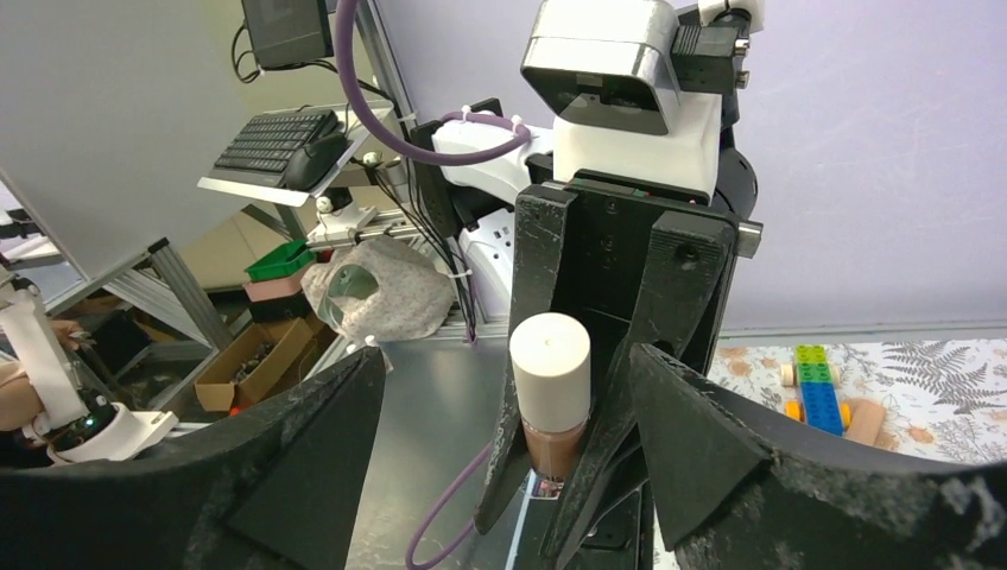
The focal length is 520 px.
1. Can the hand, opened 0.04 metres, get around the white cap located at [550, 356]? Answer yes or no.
yes
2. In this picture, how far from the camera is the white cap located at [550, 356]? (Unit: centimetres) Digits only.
14.5
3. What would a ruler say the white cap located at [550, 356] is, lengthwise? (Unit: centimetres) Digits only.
3.8
